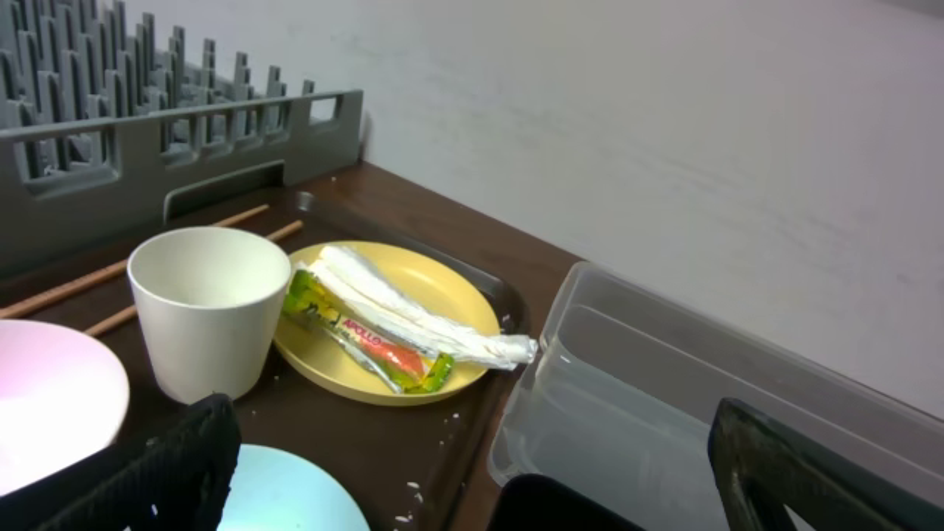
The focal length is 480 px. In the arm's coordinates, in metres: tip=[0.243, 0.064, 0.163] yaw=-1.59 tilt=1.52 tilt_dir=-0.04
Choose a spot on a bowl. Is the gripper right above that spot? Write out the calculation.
Bowl: at (64, 378)
Where the gripper would land: below the image
Error right in the image: about -0.170 m
Error up in the image: about 0.110 m
Image right, in the arm's axes = (cos(yaw), sin(yaw)) = (cos(-1.59), sin(-1.59)) = (-0.019, -1.000)
Image up, in the arm's axes = (-sin(yaw), cos(yaw)) = (1.000, -0.019)
Move = error right * image right + error up * image up = -0.170 * (-0.019, -1.000) + 0.110 * (1.000, -0.019) = (0.113, 0.168) m
Target = tip + move = (0.243, 0.064) + (0.113, 0.168) = (0.356, 0.232) m
Distance to move = sqrt(0.113^2 + 0.168^2) = 0.202 m
Lined up (within 0.02 m)? 0.202 >= 0.02, so no
